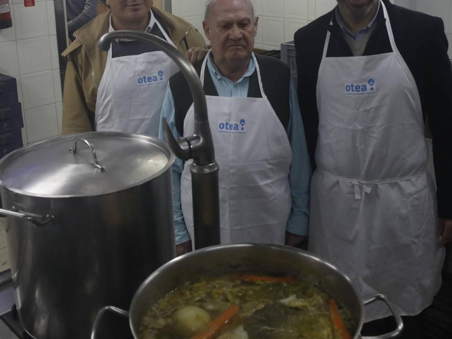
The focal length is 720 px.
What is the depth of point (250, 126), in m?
2.441
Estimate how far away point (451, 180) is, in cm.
245.5
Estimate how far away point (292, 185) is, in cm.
259.6
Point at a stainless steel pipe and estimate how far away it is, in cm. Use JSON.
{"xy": [189, 143], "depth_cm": 146.7}
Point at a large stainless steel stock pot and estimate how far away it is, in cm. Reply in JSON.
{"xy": [84, 227], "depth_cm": 137.4}
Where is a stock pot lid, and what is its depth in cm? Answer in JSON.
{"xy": [81, 165], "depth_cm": 153.6}
